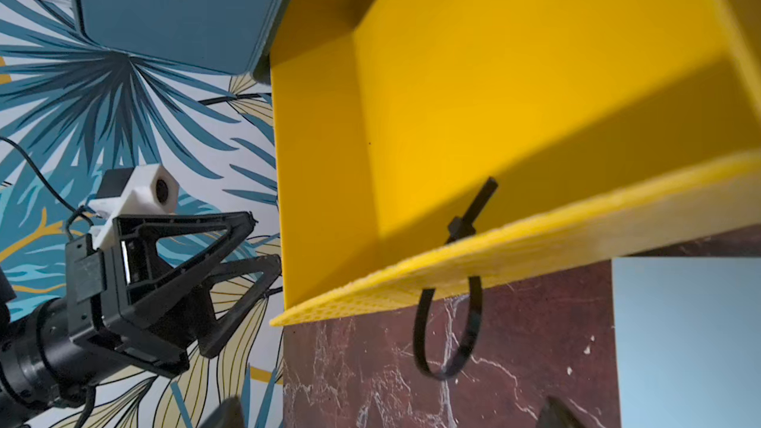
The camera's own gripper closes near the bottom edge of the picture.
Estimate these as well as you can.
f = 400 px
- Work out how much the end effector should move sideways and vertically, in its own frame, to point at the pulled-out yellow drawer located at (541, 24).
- In the gripper frame, pointing the fingers straight at the pulled-out yellow drawer located at (541, 24) calls for a shift of 6.1 cm to the right and 7.1 cm up.
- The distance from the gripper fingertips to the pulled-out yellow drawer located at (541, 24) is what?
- The gap between the jaw tips and the pulled-out yellow drawer is about 14.5 cm.
